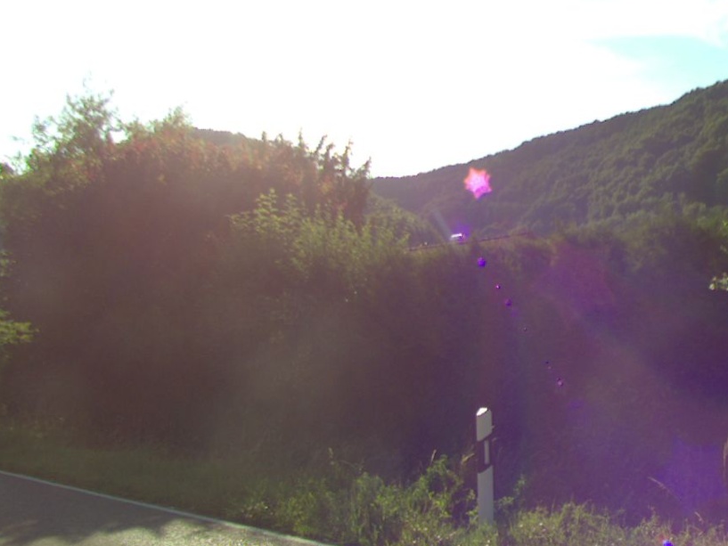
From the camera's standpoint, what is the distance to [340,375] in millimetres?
14532

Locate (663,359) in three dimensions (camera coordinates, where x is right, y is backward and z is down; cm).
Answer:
(346, -990, 97)

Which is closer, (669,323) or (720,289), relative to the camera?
(720,289)

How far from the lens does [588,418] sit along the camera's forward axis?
11059 mm

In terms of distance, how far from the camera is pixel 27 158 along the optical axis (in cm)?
3048

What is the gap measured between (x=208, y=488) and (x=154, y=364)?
9.52 metres

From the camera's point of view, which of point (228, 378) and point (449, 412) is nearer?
point (449, 412)

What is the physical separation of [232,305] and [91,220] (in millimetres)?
5383

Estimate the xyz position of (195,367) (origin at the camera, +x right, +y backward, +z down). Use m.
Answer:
(-3.20, -18.22, 1.82)

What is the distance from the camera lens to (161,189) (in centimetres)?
2070

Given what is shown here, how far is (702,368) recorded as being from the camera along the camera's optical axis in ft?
31.8

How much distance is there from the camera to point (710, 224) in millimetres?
10143

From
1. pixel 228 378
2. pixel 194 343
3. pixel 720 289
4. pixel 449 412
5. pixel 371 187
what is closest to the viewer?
pixel 720 289

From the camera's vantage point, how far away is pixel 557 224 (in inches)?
453

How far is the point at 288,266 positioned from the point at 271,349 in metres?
1.41

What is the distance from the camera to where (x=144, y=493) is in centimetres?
991

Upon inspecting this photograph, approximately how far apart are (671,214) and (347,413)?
689 cm

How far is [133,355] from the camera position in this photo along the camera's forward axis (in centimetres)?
2148

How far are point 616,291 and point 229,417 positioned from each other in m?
9.66

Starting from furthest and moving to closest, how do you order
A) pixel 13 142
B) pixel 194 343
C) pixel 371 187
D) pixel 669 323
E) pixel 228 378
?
pixel 13 142
pixel 371 187
pixel 194 343
pixel 228 378
pixel 669 323

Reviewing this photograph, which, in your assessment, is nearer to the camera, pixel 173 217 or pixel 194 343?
pixel 194 343

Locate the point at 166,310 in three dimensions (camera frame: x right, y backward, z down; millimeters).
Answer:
(-3874, -18949, 762)

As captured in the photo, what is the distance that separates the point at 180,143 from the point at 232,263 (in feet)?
21.2
